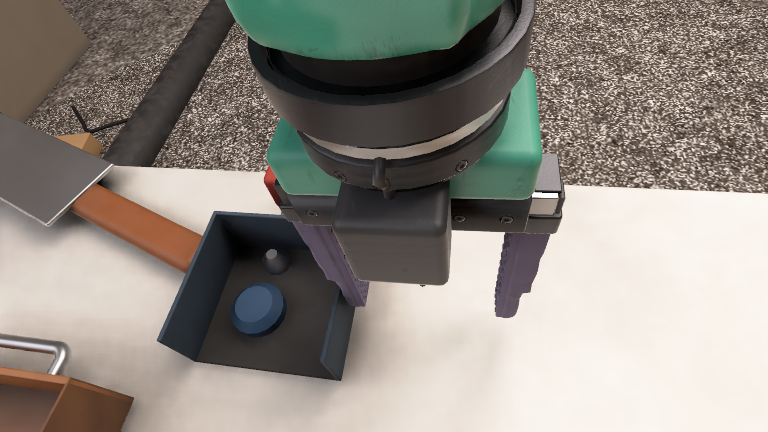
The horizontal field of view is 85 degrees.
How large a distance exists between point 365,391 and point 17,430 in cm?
21.6

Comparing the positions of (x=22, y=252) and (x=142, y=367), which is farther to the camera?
(x=22, y=252)

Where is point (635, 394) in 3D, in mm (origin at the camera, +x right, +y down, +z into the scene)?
(141, 100, 233)

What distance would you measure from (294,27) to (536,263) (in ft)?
0.468

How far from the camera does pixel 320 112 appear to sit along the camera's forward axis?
3.44 inches

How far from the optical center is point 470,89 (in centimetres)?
8.4

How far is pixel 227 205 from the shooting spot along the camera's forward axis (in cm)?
34.4

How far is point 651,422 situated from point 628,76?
4.765 feet

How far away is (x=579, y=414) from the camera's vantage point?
0.231 meters

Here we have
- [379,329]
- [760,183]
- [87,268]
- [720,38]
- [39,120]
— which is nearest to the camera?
[379,329]

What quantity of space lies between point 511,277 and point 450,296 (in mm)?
90

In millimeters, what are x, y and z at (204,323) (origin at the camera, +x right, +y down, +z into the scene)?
(-119, 71, 277)

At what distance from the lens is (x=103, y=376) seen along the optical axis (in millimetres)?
274

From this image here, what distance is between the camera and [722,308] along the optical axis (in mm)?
254

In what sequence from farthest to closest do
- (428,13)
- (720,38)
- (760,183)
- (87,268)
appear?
(720,38)
(760,183)
(87,268)
(428,13)

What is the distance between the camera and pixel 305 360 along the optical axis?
0.860 ft

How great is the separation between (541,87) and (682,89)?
16.77 inches

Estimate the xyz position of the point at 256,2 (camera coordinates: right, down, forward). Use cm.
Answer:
(-2.3, -3.9, 7.5)

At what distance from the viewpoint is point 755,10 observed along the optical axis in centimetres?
149.4

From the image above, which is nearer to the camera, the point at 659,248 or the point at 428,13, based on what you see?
the point at 428,13

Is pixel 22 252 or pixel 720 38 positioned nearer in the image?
pixel 22 252

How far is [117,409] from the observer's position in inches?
9.75

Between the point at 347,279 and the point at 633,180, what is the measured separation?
1.177 m
